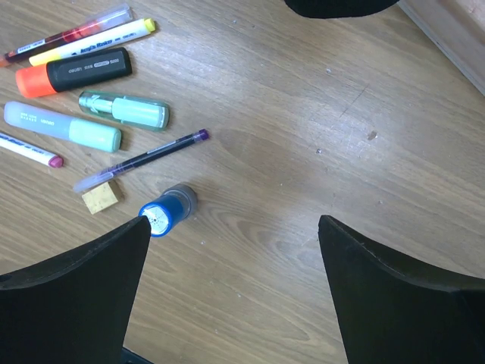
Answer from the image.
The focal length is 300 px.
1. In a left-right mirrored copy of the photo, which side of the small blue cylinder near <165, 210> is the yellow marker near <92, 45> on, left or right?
right
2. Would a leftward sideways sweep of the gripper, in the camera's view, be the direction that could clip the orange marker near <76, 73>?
yes
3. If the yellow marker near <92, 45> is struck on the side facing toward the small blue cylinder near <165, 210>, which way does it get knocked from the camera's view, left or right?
left
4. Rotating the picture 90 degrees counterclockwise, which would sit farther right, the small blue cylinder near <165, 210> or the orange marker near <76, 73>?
the small blue cylinder
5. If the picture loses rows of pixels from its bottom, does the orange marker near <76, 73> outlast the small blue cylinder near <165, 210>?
yes
